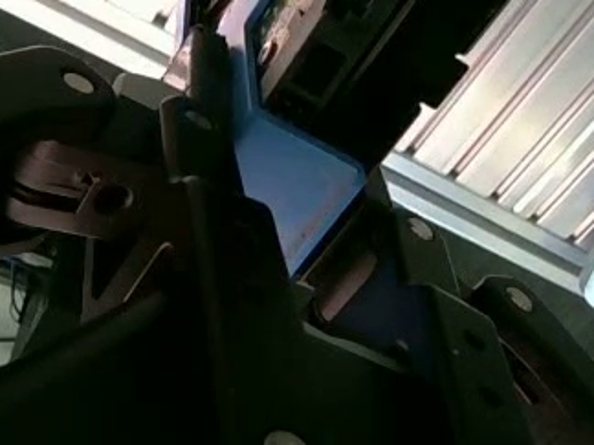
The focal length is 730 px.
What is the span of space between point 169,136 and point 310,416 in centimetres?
4.9

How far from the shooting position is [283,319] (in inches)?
3.33

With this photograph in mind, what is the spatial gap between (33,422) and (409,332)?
2.23 inches

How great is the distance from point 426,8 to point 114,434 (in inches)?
3.33

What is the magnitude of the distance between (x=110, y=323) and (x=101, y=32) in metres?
0.401

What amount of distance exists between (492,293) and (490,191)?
0.439 m

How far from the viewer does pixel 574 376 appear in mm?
114

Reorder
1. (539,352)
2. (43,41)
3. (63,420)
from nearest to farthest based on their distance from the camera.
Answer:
(63,420) < (539,352) < (43,41)

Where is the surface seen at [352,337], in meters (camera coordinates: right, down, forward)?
(0.009, 0.018, 0.120)

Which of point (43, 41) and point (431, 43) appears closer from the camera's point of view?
point (431, 43)

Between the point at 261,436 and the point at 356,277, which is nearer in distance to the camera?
the point at 261,436

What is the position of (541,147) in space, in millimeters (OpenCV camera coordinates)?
(172, -54, 533)

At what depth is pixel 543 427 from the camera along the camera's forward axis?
0.114 m

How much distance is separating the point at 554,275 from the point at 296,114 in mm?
519

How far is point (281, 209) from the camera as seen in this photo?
135mm

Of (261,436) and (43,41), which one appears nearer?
(261,436)

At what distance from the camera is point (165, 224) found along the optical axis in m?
0.096

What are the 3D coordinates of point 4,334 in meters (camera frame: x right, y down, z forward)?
(-0.599, 0.230, 1.451)

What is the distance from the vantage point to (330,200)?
13.5 cm

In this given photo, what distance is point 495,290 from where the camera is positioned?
0.126m

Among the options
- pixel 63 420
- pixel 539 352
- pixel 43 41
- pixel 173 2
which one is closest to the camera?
pixel 63 420

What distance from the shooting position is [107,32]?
44.5 cm

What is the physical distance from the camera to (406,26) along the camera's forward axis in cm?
12.1
